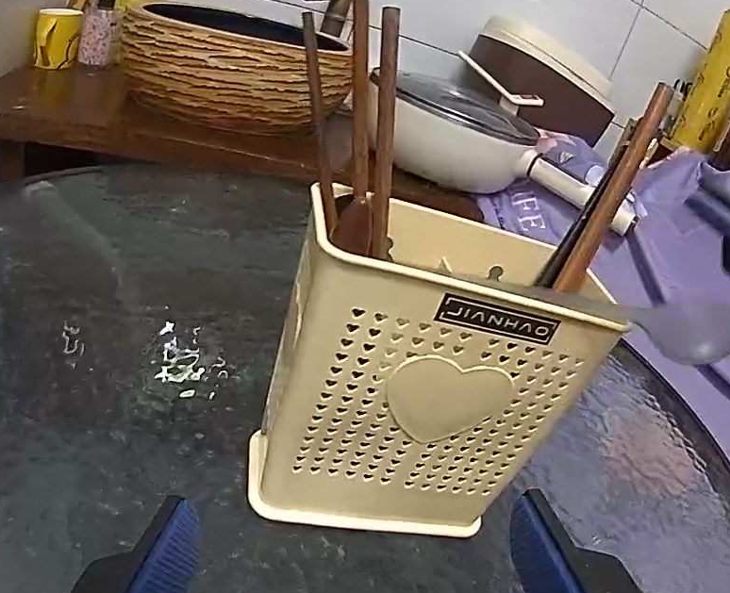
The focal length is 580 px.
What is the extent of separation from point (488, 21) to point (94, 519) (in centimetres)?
109.8

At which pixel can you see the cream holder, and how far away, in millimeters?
(434,414), 249 millimeters

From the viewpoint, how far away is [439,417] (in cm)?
25.1

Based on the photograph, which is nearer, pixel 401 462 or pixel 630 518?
pixel 401 462

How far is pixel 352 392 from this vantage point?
23.8 centimetres

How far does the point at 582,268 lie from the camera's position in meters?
0.273

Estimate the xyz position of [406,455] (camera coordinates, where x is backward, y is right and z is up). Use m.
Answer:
(-0.266, 0.020, -0.075)

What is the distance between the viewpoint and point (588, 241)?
0.891 feet

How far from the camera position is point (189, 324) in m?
0.399

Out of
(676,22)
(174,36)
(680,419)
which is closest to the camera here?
(680,419)

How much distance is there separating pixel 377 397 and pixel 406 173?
26.23 inches

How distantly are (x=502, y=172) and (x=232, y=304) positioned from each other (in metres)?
0.536

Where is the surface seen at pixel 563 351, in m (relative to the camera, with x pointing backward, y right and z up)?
(-0.237, 0.085, -0.022)

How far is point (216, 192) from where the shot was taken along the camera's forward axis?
60.6cm

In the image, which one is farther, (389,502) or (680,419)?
(680,419)

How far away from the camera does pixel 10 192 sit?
0.476 meters

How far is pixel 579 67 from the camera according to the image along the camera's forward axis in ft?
3.257

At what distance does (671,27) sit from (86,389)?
142.9 cm
